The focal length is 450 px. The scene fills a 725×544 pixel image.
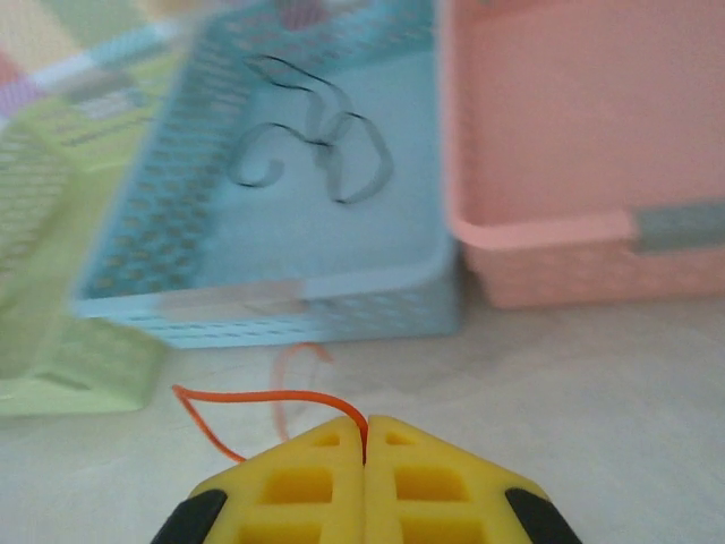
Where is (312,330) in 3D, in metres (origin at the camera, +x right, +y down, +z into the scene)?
(-0.025, 0.032, 0.249)

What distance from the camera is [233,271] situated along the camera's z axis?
32.5cm

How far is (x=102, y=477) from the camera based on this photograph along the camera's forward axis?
0.277 meters

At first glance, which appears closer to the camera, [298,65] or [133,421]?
[133,421]

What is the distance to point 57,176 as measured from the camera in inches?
17.87

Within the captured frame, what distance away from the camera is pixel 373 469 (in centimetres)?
6.9

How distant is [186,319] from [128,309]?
0.101 feet

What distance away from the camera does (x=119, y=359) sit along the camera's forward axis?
0.274 meters

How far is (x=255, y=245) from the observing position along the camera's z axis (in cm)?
33.2

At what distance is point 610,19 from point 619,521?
1.082 ft

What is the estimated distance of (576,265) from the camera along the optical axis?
189 mm

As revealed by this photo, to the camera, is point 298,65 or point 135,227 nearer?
point 135,227

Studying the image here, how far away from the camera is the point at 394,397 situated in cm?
23.8

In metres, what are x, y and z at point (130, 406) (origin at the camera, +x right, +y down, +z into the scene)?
(-0.145, 0.085, 0.284)

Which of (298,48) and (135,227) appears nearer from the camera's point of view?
(135,227)

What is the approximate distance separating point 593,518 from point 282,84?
40.7 cm

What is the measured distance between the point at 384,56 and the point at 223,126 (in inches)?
6.06
